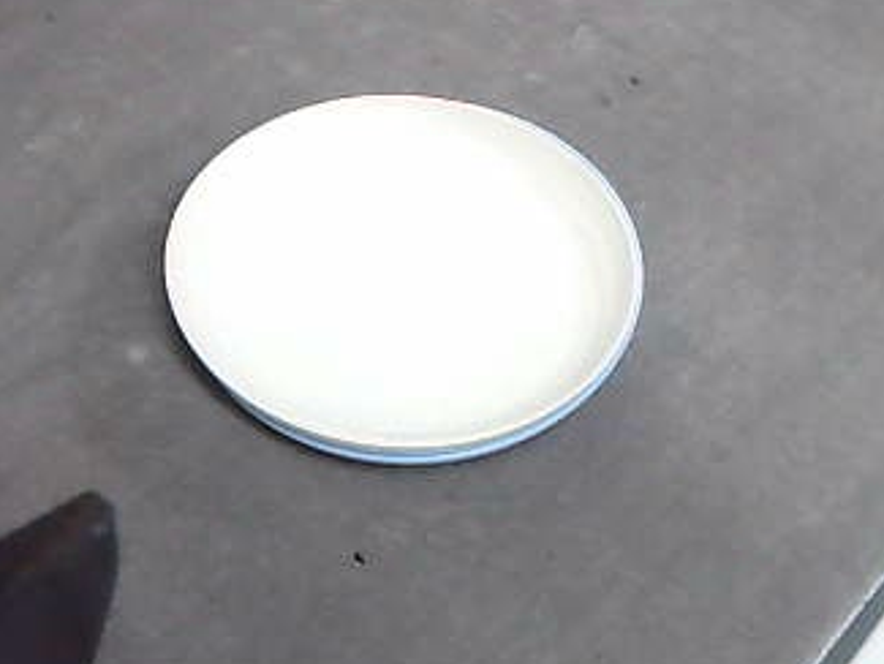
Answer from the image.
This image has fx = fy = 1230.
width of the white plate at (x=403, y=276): 21 centimeters
